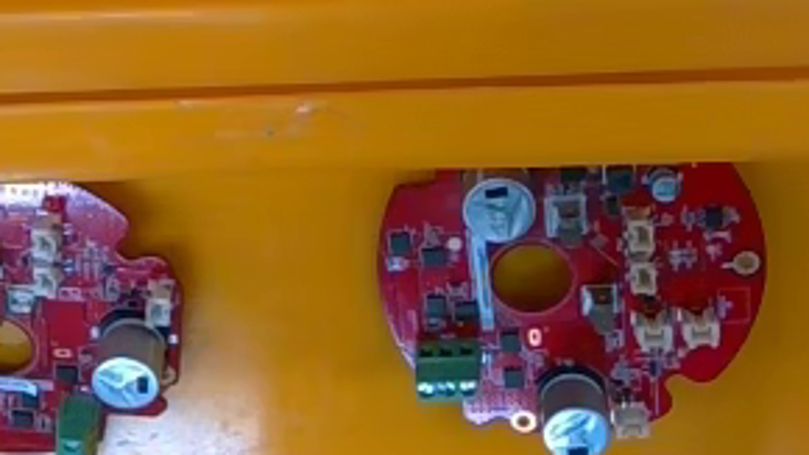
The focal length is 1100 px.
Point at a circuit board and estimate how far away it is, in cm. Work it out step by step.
Pixel: (631, 280)
Edges: (386, 308), (760, 297)
Span in pixels = √((760 - 386)² + (308 - 297)²) = 374 px
Real span ≈ 8.9 cm
Depth = focal length × real span / span in pixels = 1100 × 8.9 / 374 = 26.2 cm
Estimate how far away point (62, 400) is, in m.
0.28
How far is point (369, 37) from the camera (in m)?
0.19
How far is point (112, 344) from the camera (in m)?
0.27
